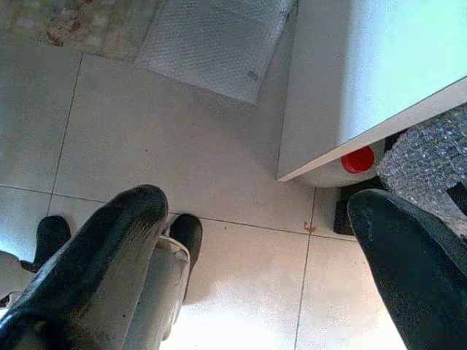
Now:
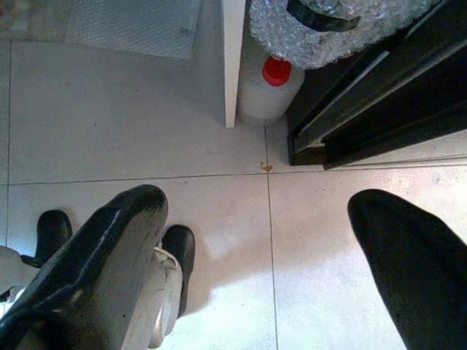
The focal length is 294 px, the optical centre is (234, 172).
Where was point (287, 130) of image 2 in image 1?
[337, 197]
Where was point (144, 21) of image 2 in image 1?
[215, 57]
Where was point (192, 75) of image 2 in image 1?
[252, 120]
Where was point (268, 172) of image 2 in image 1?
[310, 233]
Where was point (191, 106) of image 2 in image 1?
[245, 151]
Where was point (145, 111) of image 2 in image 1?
[199, 147]
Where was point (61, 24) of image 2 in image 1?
[134, 45]
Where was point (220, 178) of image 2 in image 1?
[261, 230]
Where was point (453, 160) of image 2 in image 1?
out of view
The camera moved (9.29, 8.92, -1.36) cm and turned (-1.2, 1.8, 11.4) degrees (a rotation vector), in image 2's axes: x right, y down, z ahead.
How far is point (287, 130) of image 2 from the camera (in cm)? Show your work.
Match in image 1: (337, 197)
Lens distortion: small
Corrected for the turn = (337, 197) rotated by (1.2, -1.8, -11.4) degrees = (329, 171)
Disparity in x = 329 − 287 = 42 px
Pixels from centre = 329 − 234 = 95 px
Depth = (focal length × move right − pixels from centre × move ahead) / disparity = (294 × 9.29 − 95 × (-1.36)) / 42 = (2731.26 − (-129.2)) / 42 = 2860.46 / 42 = 68.1 cm
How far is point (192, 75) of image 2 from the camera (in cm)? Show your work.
Match in image 1: (252, 120)
Lens distortion: small
Corrected for the turn = (252, 120) rotated by (1.2, -1.8, -11.4) degrees = (232, 112)
Disparity in x = 232 − 192 = 40 px
Pixels from centre = 232 − 234 = -2 px
Depth = (focal length × move right − pixels from centre × move ahead) / disparity = (294 × 9.29 − (-2) × (-1.36)) / 40 = (2731.26 − 2.72) / 40 = 2728.54 / 40 = 68.2 cm
